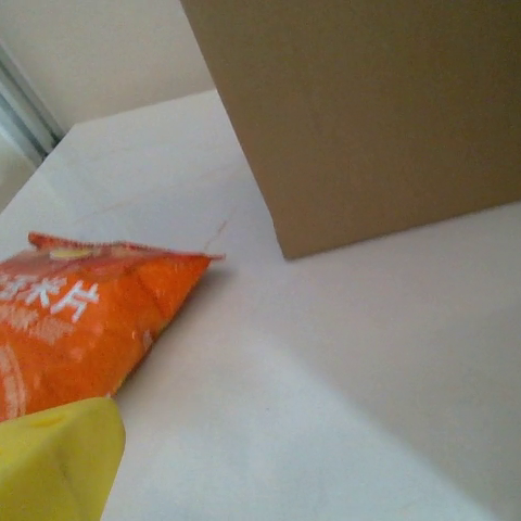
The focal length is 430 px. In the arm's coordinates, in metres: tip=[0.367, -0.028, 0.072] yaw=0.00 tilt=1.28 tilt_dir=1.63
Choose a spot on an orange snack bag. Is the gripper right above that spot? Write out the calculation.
Orange snack bag: at (64, 315)
Where the gripper would land: (372, 508)
Gap right in the picture ≈ -0.114 m
Gap up in the picture ≈ 0.065 m
Picture right, in the arm's axes = (cos(yaw), sin(yaw)) = (cos(0.00), sin(0.00)) = (1.000, 0.000)
Picture up, in the arm's axes = (-sin(yaw), cos(yaw)) = (0.000, 1.000)
Move = gap right × picture right + gap up × picture up = -0.114 × (1.000, 0.000) + 0.065 × (0.000, 1.000) = (-0.114, 0.065) m
Target = tip + move = (0.367, -0.028) + (-0.114, 0.065) = (0.253, 0.037) m
Length of the move = √((-0.114)² + 0.065²) = 0.131 m
Lined up (within 0.02 m)? 0.131 ≥ 0.02, so no
